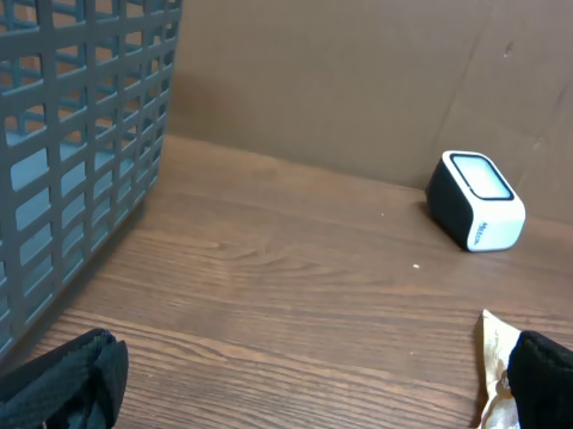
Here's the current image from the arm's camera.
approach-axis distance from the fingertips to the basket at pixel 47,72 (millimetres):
118
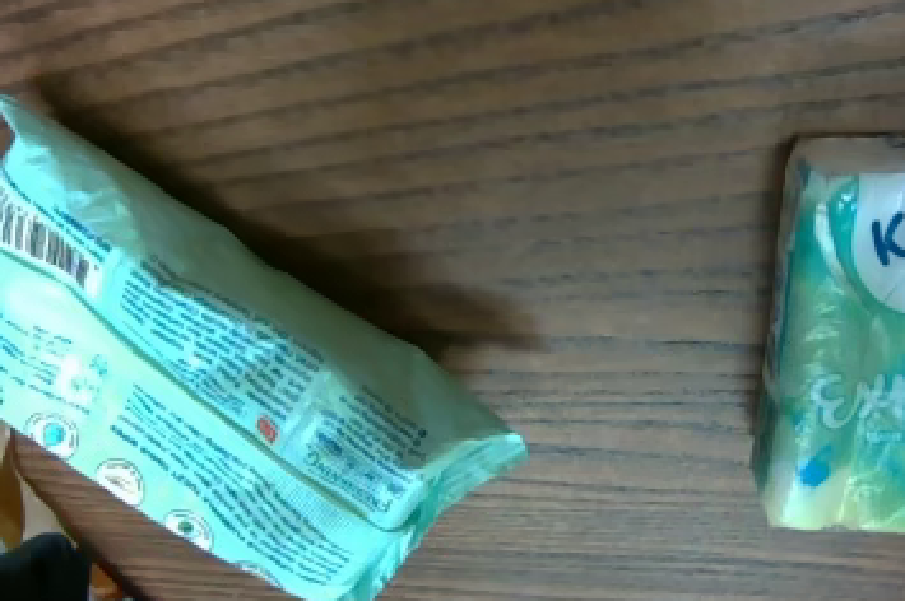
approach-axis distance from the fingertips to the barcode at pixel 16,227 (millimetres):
79
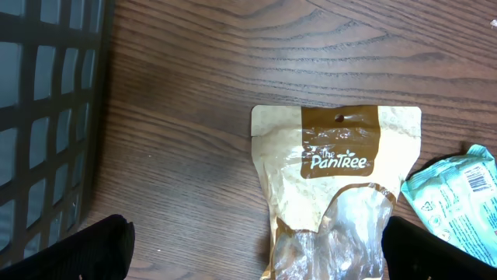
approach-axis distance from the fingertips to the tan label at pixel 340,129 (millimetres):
127
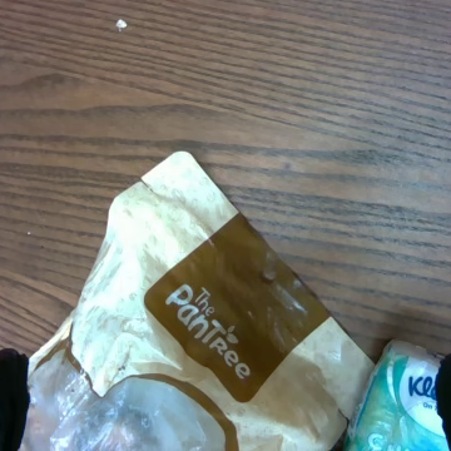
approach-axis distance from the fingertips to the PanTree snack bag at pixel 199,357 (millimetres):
70
